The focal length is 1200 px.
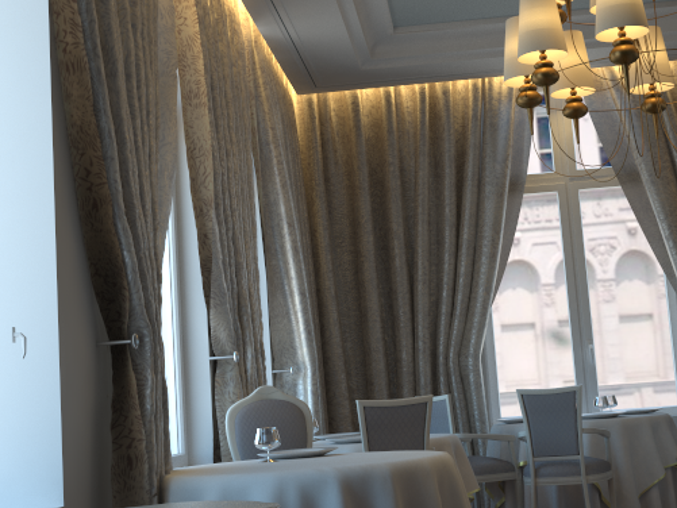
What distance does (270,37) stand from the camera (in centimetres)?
967

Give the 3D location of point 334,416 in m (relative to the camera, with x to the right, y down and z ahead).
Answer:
(-0.04, 1.49, 11.05)

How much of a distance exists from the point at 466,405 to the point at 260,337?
3.40m

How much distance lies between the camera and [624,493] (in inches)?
361

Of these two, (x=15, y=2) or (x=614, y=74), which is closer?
(x=15, y=2)

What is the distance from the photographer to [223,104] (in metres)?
7.93

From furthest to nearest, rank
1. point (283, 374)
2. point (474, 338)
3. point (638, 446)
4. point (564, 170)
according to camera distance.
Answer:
point (564, 170) → point (474, 338) → point (283, 374) → point (638, 446)

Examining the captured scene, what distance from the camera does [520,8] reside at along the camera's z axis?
6.09 m

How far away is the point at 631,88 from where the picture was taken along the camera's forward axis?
6.86 m

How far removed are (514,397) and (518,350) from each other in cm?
70

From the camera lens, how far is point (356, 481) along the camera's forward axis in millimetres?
5128

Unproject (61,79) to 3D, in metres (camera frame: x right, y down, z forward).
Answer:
(-1.20, -0.76, 5.21)

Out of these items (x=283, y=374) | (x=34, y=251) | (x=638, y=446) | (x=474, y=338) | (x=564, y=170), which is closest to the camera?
(x=34, y=251)

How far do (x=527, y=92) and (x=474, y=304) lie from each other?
4.72 m

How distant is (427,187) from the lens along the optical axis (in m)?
11.3

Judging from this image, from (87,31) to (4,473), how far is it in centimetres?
189

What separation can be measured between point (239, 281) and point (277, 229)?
2.08 meters

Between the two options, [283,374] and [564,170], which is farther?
[564,170]

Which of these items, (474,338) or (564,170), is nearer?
(474,338)

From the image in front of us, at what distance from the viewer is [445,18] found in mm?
10298

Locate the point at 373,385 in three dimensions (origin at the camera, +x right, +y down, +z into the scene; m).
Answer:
(0.32, 1.21, 11.04)

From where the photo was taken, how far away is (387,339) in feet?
37.3

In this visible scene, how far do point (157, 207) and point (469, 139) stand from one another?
19.3 feet
